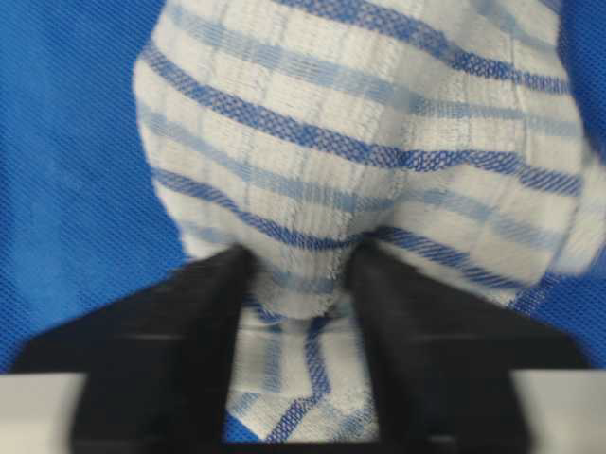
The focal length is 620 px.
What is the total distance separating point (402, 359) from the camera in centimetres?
10.1

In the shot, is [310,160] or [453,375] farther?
[310,160]

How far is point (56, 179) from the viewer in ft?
0.594

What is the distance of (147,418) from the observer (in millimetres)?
79

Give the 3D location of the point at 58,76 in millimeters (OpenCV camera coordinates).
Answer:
(-71, -47, 181)

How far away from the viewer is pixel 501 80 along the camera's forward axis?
0.136m

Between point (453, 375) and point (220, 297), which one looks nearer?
point (453, 375)

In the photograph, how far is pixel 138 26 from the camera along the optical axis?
181mm

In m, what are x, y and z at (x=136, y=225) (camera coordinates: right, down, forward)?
(-0.048, -0.003, 0.180)

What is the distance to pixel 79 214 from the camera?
0.594ft

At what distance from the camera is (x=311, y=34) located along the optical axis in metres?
0.119

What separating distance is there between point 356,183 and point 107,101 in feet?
0.303

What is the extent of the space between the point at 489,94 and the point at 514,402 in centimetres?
7.9

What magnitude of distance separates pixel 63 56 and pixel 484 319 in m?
0.145

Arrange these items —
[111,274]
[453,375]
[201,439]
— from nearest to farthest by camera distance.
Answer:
[453,375] < [201,439] < [111,274]

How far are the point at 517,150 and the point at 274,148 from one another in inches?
2.13

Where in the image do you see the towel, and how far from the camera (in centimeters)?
(360, 142), 12.2 centimeters

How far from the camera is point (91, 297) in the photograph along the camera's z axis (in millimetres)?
181
